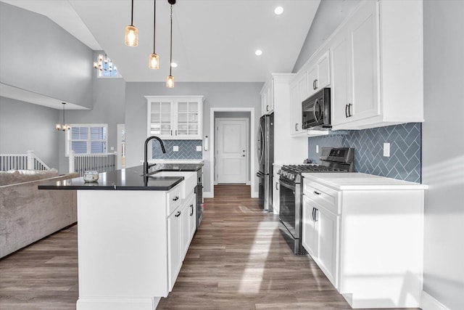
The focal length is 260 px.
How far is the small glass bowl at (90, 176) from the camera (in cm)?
190.0
